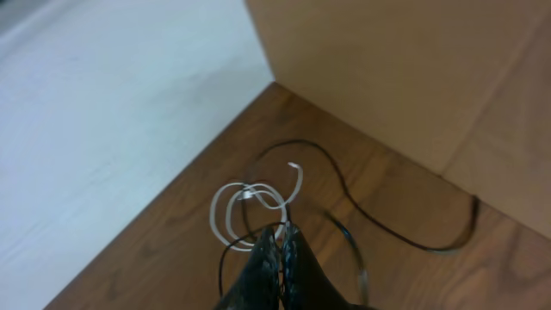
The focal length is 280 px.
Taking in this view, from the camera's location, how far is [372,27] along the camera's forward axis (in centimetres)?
34.3

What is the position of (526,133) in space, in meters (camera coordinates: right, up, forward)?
(0.282, 0.022, 0.308)

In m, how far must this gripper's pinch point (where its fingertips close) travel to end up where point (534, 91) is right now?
0.323

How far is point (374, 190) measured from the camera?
19.69 inches

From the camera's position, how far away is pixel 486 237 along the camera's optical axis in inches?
16.73

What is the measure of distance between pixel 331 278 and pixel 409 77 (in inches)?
12.80

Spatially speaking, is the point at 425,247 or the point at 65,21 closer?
the point at 65,21

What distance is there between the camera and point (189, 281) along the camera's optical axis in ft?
1.652

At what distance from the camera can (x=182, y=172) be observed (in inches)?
24.52

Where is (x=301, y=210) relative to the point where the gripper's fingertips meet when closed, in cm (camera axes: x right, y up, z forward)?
(5.3, -7.0, 42.2)

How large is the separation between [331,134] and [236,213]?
0.249 m

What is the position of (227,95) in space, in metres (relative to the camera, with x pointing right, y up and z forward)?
(-0.098, 0.127, 0.605)

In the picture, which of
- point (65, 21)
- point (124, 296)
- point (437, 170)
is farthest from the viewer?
point (124, 296)

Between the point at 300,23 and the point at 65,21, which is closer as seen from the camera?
the point at 65,21

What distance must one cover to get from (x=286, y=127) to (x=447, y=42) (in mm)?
360

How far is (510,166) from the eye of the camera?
35.8 cm

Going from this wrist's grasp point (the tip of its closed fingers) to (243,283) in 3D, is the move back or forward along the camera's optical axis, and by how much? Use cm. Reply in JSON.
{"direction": "back", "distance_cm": 3.0}

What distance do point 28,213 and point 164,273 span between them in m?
0.239

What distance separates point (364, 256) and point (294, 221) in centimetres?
13.0

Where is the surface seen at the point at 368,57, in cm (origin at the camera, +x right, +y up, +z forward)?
(13.3, 13.5, 38.9)

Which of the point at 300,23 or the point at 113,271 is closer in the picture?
the point at 300,23

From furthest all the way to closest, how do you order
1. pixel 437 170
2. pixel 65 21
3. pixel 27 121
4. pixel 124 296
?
pixel 124 296, pixel 437 170, pixel 27 121, pixel 65 21

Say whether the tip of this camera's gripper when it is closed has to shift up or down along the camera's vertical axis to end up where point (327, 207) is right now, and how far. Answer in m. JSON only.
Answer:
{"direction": "down", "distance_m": 0.062}

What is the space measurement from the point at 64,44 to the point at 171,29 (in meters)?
0.150

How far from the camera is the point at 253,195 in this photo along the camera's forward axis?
553 mm

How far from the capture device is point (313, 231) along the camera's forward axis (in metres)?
0.494

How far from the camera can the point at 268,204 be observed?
0.538 meters
